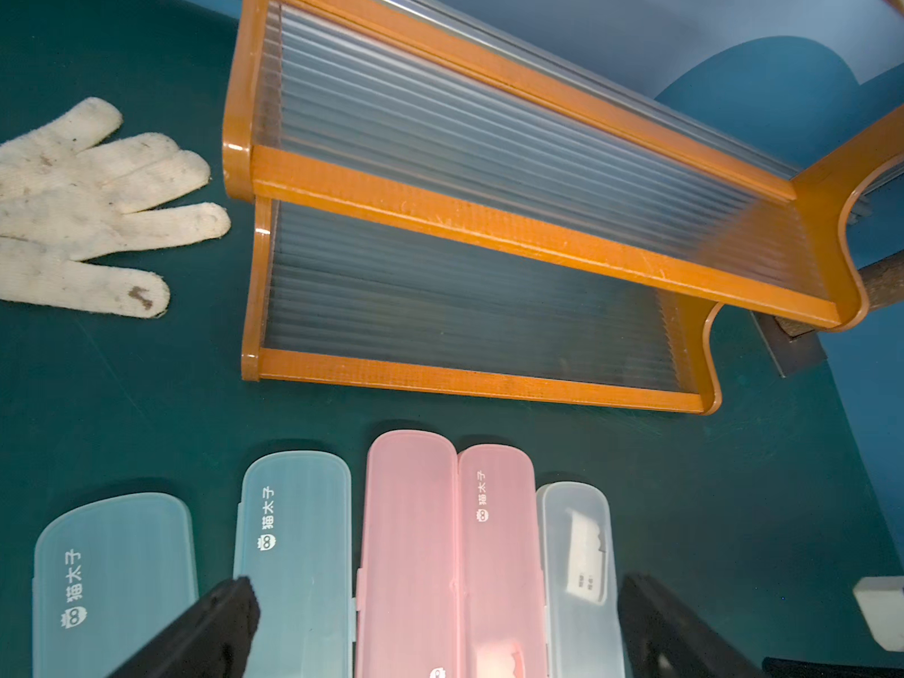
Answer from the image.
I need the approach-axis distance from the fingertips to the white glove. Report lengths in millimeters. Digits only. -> 220
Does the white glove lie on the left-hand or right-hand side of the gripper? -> left
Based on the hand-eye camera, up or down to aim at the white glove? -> up
